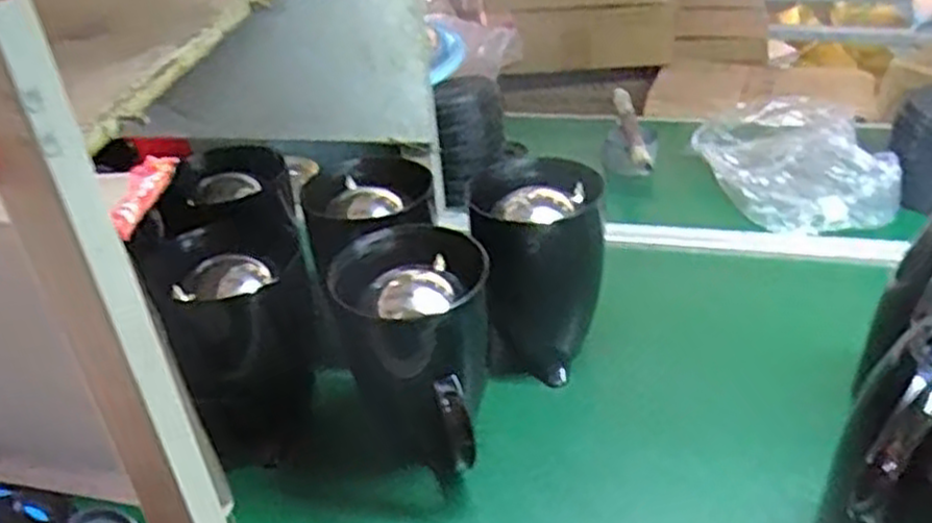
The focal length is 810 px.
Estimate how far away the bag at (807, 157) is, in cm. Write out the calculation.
Opposite edges: (695, 152), (895, 153)
Physical size ~ 26.3 cm
Apparent size = sqrt((895 - 695)**2 + (153 - 152)**2) = 200 px
Depth = focal length * physical size / apparent size = 810 * 26.3 / 200 = 106.5 cm
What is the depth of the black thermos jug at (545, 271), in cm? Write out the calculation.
Opposite edges: (545, 157), (550, 387)
Physical size ~ 22.6 cm
Apparent size = sqrt((550 - 545)**2 + (387 - 157)**2) = 230 px
Depth = focal length * physical size / apparent size = 810 * 22.6 / 230 = 79.6 cm
